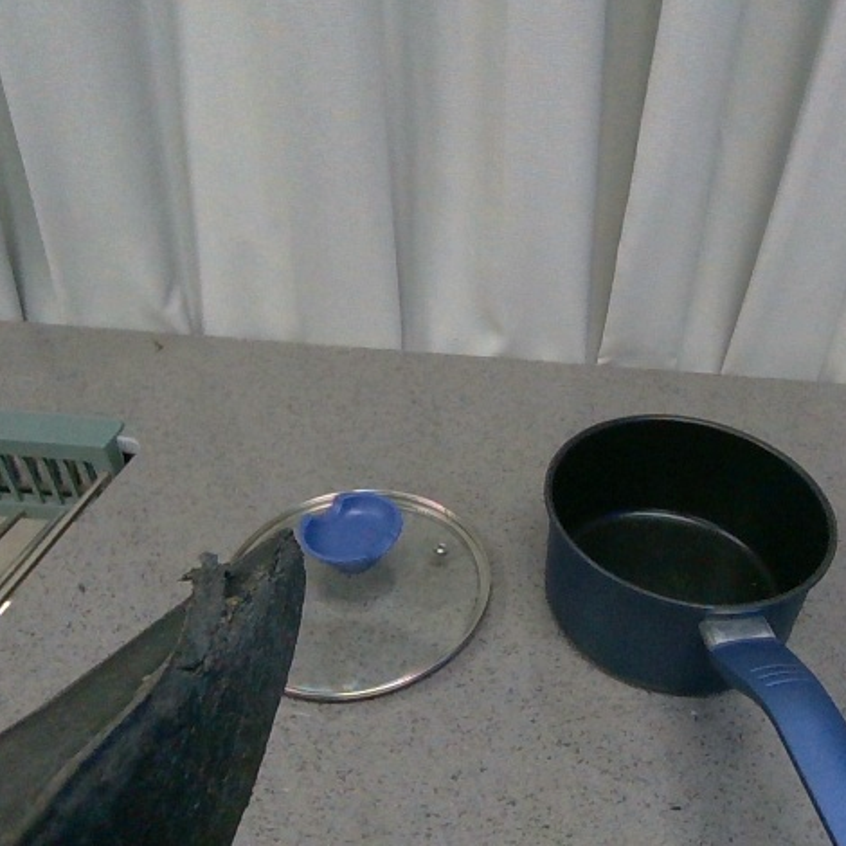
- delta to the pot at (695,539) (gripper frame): Right 0.108 m, down 0.255 m and forward 0.323 m
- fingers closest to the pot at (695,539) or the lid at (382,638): The lid
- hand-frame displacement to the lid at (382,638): Left 0.097 m, down 0.254 m and forward 0.229 m
